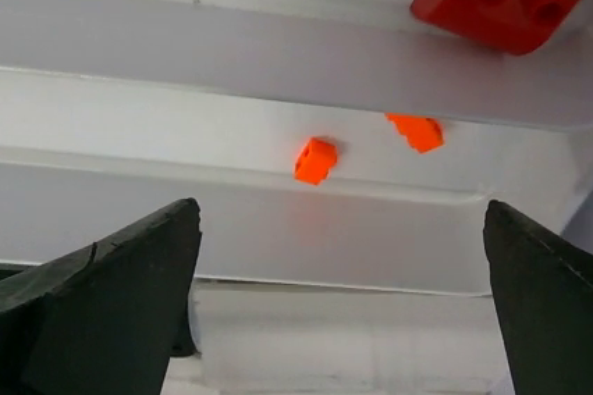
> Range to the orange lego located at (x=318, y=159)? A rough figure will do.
8 inches.
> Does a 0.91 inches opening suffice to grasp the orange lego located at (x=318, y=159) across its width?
Yes.
